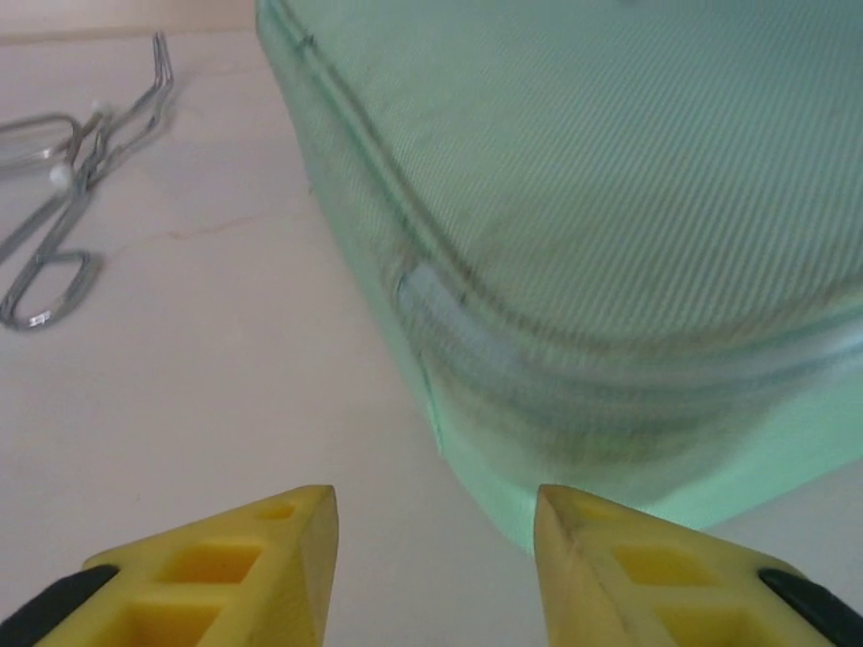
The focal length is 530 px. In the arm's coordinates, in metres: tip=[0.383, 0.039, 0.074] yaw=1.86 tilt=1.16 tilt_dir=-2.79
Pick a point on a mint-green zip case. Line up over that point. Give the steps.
Mint-green zip case: pixel (608, 202)
Going straight down, the gripper lands at: (466, 594)
Gap right in the picture ≈ 0.036 m
Gap up in the picture ≈ 0.047 m
Picture right, in the arm's axes = (cos(yaw), sin(yaw)) = (cos(1.86), sin(1.86)) = (-0.285, 0.958)
Picture up, in the arm's axes = (-sin(yaw), cos(yaw)) = (-0.958, -0.285)
Move = gap right · picture right + gap up · picture up = 0.036 · (-0.285, 0.958) + 0.047 · (-0.958, -0.285) = (-0.055, 0.021) m
Goal = tip + move = (0.383, 0.039) + (-0.055, 0.021) = (0.328, 0.060) m
Length of the move = √((-0.055)² + 0.021²) = 0.059 m
Lined up before moving (within 0.02 m)? 0.059 ≥ 0.02, so no
